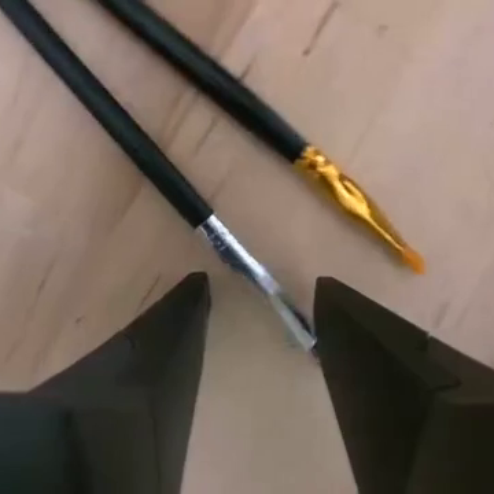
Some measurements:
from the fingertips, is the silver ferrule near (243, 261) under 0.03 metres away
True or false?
true
